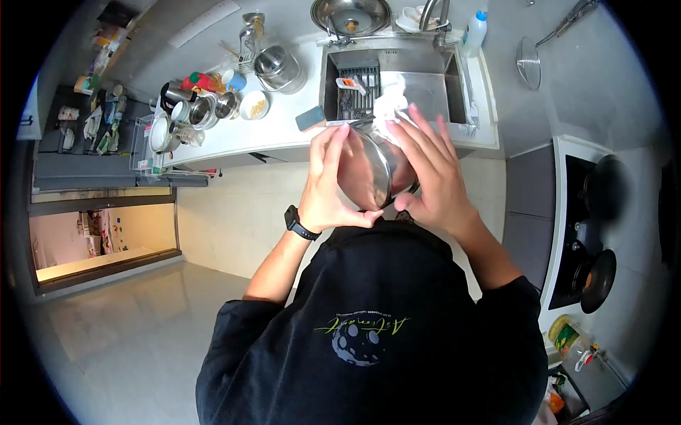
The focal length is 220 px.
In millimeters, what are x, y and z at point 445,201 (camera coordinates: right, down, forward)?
(129, -15, 250)

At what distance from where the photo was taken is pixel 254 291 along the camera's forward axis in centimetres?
36.7

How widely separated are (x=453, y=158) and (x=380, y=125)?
108mm

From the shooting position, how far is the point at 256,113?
0.802 m

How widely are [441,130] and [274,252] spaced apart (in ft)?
1.090

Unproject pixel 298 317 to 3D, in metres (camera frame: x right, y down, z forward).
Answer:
(-0.060, 0.144, 0.273)

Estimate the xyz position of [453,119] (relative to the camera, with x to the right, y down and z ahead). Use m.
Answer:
(0.515, -0.438, 0.843)

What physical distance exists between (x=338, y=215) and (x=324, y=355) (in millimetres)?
191

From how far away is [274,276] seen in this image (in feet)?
1.175

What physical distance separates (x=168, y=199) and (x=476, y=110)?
2754mm

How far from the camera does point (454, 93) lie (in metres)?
0.822

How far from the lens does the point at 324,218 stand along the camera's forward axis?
0.323m

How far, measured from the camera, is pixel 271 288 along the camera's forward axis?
1.181 feet

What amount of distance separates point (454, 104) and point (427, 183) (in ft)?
2.847

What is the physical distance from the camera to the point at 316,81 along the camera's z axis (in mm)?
777

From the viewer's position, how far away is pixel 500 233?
4.195 feet

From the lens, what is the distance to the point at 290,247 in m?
0.357
